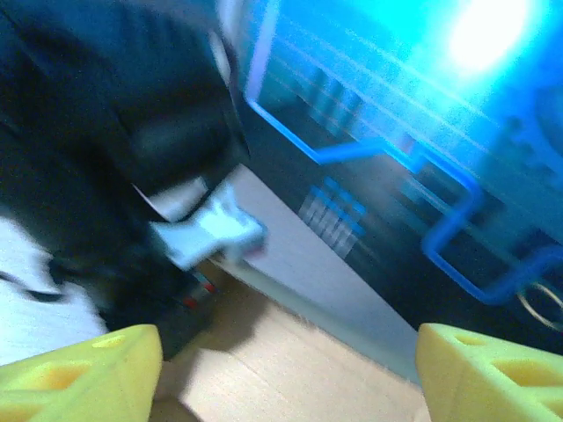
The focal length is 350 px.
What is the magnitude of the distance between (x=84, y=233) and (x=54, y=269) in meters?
0.044

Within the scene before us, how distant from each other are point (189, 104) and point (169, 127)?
0.013 meters

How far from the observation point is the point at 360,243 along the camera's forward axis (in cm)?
67.9

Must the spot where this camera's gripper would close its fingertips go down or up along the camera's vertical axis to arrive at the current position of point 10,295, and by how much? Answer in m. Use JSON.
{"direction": "down", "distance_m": 0.079}

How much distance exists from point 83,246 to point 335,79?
21.15 inches

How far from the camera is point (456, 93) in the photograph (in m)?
0.472

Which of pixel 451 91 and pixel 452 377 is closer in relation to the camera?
pixel 452 377

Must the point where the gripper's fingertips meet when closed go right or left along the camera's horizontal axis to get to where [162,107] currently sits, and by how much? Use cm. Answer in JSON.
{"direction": "left", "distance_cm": 5.2}

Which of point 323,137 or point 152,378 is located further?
point 323,137

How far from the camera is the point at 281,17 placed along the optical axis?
25.24 inches

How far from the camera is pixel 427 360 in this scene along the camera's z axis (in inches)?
3.43

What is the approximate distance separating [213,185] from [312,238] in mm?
558

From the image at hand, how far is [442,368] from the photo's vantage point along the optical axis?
80 mm

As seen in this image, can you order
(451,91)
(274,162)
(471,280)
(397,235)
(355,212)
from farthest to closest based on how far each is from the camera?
(274,162)
(355,212)
(397,235)
(471,280)
(451,91)

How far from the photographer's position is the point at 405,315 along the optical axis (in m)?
0.653

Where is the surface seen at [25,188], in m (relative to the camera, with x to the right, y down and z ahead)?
(-0.105, -0.011, 0.138)

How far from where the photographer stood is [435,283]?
0.589 metres

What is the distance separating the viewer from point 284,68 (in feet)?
2.218

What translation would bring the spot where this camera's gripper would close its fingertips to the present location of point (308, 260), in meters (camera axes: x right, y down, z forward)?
(0.049, 0.056, 0.586)

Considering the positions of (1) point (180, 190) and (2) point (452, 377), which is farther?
(1) point (180, 190)

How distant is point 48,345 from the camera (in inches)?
17.61

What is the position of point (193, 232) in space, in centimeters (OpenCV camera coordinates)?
(-6.1, 1.2, 23.7)

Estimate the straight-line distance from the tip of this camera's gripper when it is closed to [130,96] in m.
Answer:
0.112

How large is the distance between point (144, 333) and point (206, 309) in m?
0.157

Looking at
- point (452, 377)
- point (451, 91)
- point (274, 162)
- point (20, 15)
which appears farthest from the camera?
point (274, 162)

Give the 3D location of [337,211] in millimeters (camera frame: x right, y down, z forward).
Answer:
(110, -6, 695)
